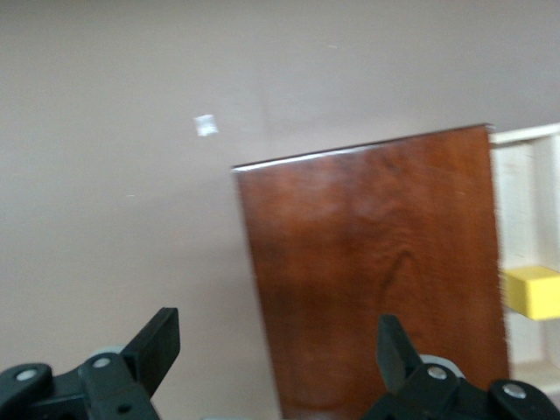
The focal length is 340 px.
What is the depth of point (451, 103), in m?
0.530
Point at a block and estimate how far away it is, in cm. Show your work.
Pixel: (535, 291)
Endpoints: (530, 266), (530, 318)
Size in pixels = 318 - 266 = 52 px
Real size ≈ 6.7 cm
Depth = focal length × real size / size in pixels = 340 × 6.7 / 52 = 43.8 cm
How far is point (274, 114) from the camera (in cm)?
53.3
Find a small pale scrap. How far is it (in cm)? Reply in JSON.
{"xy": [206, 126], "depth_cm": 53.4}
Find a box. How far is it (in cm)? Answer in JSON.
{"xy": [375, 262], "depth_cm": 34.7}
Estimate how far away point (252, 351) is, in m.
0.582
